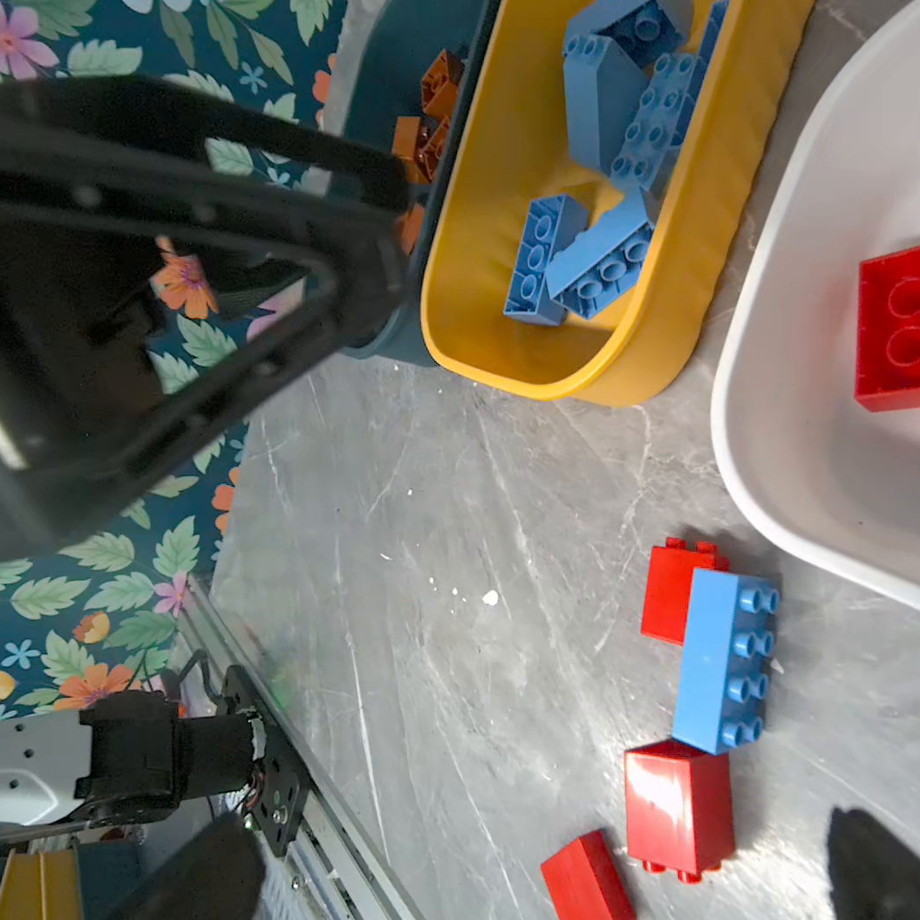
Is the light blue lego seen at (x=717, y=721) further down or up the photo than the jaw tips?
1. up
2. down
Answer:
1
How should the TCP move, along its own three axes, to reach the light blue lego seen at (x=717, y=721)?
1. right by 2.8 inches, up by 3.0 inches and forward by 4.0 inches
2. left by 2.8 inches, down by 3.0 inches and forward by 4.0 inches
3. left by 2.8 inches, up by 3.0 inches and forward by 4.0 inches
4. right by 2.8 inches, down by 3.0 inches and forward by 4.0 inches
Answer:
4
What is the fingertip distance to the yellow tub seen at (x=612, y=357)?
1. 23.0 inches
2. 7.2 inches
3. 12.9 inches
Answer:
2
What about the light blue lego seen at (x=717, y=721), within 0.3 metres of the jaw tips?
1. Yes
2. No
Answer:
1
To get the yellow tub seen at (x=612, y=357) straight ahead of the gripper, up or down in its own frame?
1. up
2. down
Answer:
1
